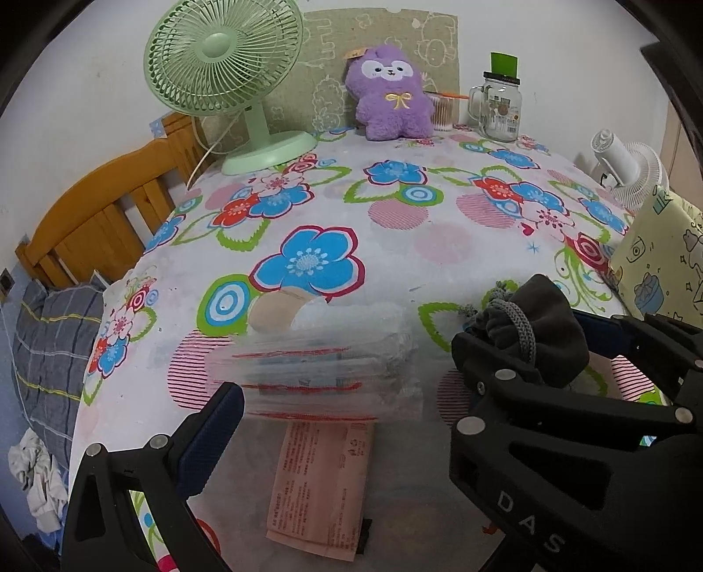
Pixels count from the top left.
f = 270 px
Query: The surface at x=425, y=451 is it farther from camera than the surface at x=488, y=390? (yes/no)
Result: Yes
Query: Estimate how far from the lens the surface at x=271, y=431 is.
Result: Approximately 12.1 cm
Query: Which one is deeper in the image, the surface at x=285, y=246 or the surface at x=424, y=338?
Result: The surface at x=285, y=246
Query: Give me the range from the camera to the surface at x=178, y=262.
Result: Approximately 22.5 cm
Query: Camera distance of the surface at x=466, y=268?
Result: Approximately 17.8 cm
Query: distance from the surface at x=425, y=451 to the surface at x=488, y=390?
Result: Approximately 5.4 cm
